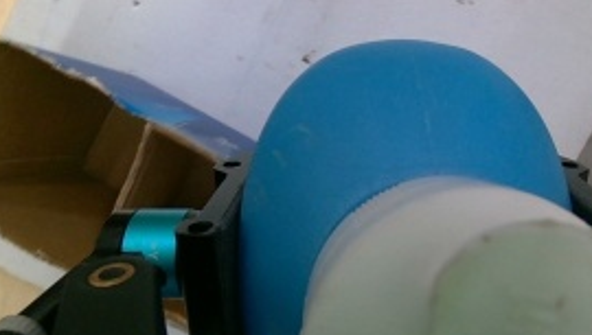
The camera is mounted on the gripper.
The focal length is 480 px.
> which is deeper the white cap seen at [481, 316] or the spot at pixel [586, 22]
spot at pixel [586, 22]
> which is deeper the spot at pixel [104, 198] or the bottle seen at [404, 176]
spot at pixel [104, 198]
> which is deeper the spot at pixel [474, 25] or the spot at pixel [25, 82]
spot at pixel [474, 25]
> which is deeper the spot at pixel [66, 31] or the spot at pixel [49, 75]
spot at pixel [66, 31]
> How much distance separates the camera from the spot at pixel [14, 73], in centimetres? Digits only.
30.9
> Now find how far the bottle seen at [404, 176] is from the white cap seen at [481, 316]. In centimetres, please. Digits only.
3.0
